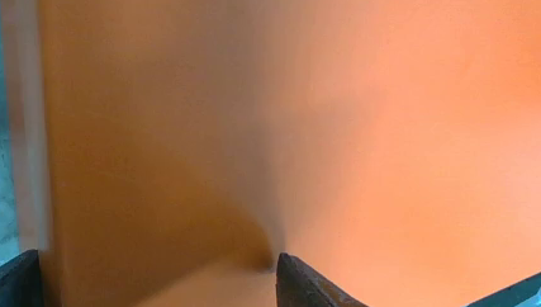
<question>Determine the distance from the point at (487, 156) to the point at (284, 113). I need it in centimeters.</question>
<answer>8.9 centimeters or so.</answer>
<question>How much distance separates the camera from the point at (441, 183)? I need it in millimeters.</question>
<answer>Its depth is about 183 millimeters.</answer>
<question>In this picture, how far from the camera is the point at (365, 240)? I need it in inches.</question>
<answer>The camera is 6.8 inches from the point at (365, 240).</answer>
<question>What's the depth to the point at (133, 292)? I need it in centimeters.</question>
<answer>12.8 centimeters.</answer>
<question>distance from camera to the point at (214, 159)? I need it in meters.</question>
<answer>It's about 0.126 meters away.</answer>
